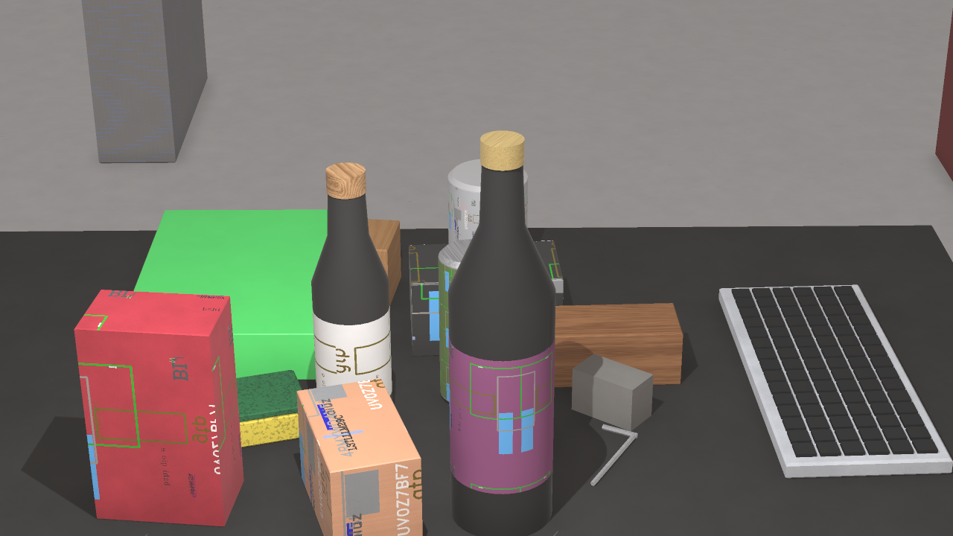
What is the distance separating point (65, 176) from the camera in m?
4.115

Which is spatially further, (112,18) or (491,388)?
(112,18)

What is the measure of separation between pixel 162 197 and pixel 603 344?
8.789 ft

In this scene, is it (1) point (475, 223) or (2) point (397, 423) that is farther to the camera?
(1) point (475, 223)

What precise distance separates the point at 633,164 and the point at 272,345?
9.056 feet

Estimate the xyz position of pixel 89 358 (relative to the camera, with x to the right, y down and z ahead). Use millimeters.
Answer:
(-276, 64, 1246)

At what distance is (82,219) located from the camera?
389.3 cm

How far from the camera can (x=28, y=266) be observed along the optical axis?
66.59 inches

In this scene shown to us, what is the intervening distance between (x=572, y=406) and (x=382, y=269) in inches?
8.44

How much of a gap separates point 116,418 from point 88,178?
2.928m

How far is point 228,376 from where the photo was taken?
1.289 meters

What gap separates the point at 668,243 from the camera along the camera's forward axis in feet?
5.686

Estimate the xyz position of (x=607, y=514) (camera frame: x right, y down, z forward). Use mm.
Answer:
(99, 184, 1311)

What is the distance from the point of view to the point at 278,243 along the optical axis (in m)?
1.631

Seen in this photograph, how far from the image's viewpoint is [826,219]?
3.880 meters

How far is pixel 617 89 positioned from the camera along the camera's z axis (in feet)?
15.146

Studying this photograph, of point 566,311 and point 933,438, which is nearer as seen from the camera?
point 933,438
